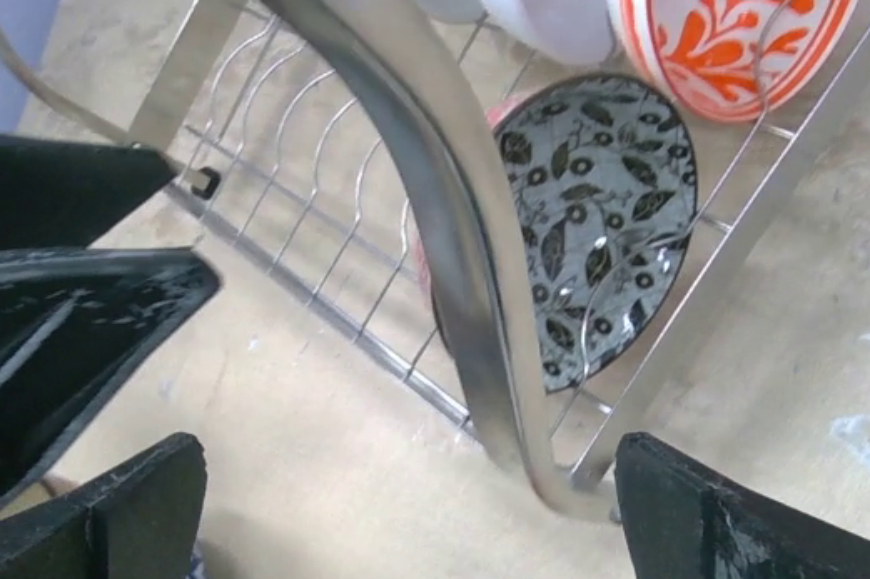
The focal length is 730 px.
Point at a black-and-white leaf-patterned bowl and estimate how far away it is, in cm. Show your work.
Location: (593, 135)
Edge pixels: (580, 77), (634, 338)
Size in the image = √((634 - 580)² + (338 - 77)²) = 267 px
Actual size ≈ 10.3 cm
Distance from the camera = focal length · actual size / size in the image = 730 · 10.3 / 267 = 28.2 cm
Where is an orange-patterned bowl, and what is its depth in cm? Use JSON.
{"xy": [697, 9], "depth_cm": 25.3}
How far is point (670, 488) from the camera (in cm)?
11.8
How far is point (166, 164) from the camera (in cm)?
26.5
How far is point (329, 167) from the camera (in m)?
0.458
